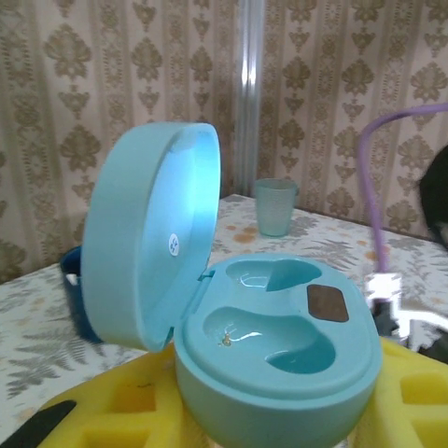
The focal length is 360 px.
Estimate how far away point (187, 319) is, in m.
0.068
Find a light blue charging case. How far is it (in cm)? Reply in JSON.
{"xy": [272, 330], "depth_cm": 7.3}
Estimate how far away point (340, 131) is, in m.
0.800
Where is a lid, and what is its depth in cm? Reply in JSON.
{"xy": [175, 172], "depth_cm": 8.1}
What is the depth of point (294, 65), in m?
0.808
